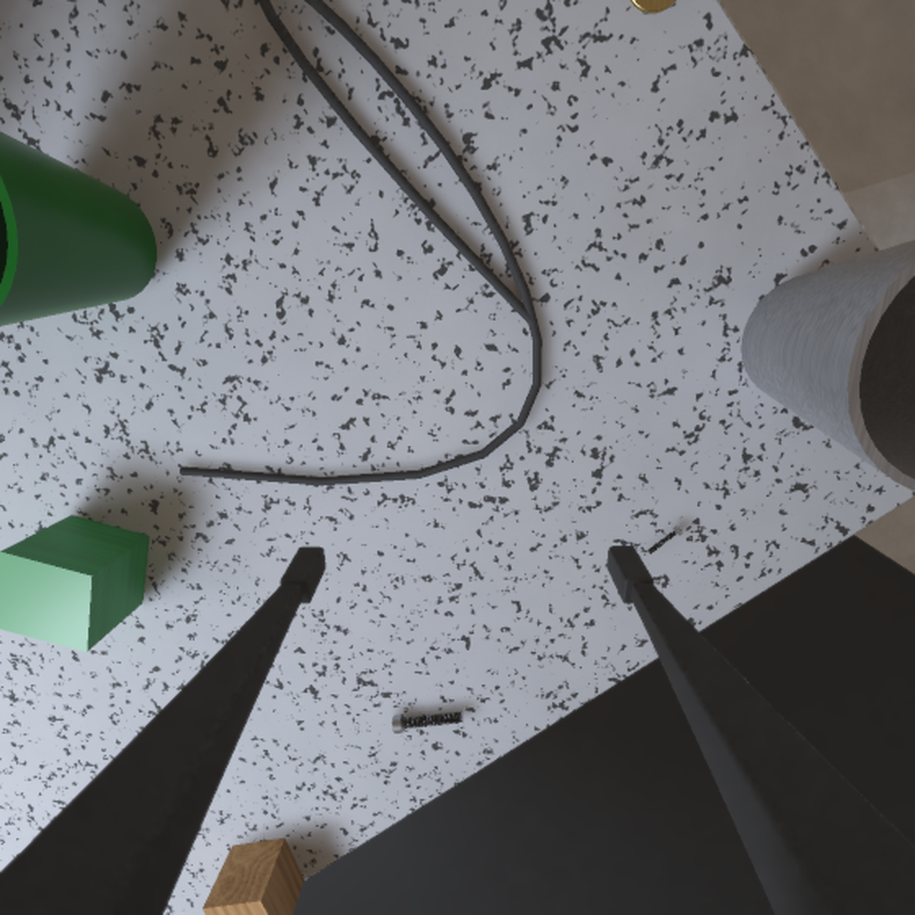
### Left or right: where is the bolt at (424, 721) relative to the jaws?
left

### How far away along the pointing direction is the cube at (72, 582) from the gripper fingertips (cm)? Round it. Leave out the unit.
7

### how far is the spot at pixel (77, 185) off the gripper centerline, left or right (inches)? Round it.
5 to the left

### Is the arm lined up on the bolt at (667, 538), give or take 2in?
no

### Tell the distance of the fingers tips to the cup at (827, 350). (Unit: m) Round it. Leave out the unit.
0.12

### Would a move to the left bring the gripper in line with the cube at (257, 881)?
yes

